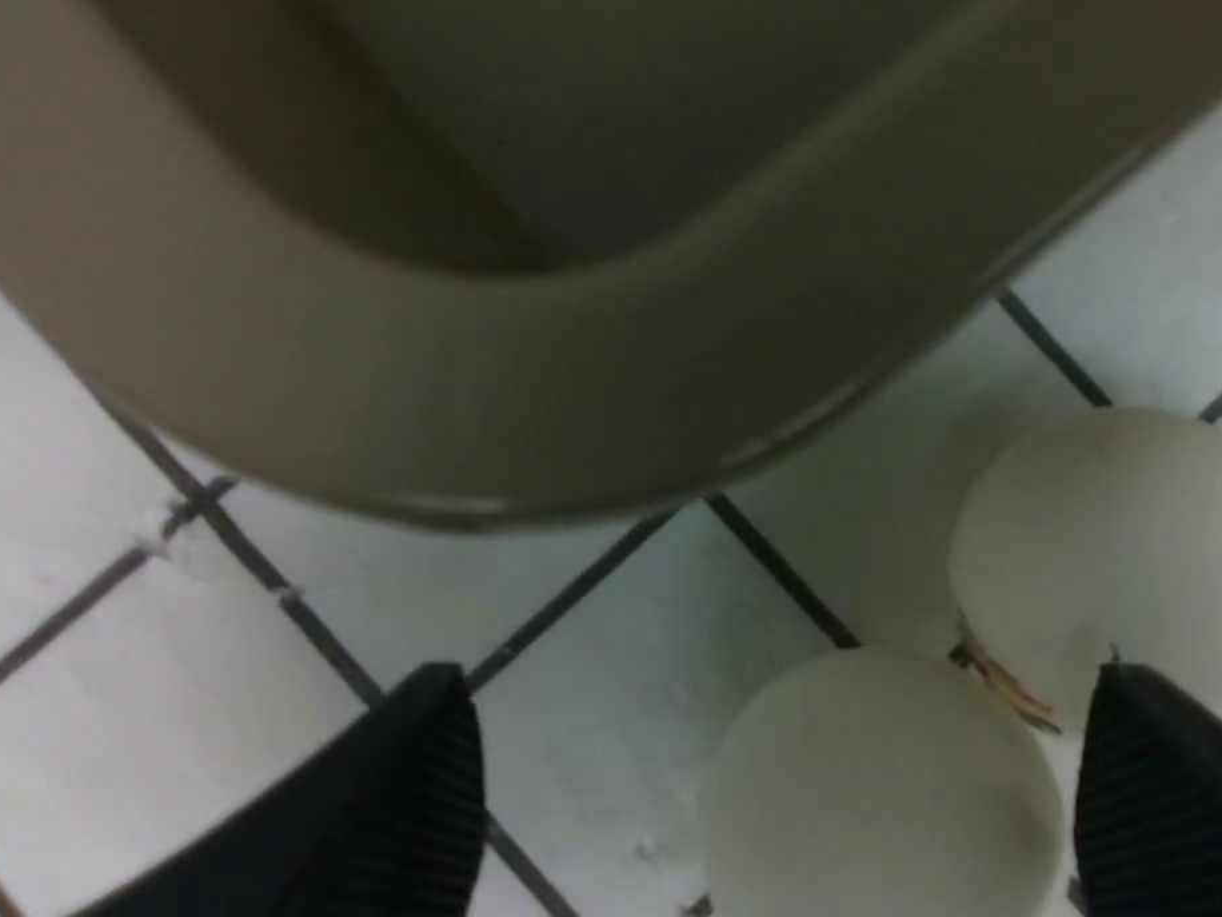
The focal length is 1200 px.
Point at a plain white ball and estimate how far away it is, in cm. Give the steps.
Location: (881, 805)
Edges: (706, 782), (1053, 782)
Size in the image = 1053 - 706 = 347 px
True size ~ 3.6 cm
Distance from the camera = focal length * true size / size in the image = 1200 * 3.6 / 347 = 12.4 cm
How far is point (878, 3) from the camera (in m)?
0.167
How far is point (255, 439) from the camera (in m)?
0.067
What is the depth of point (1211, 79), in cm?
7.4
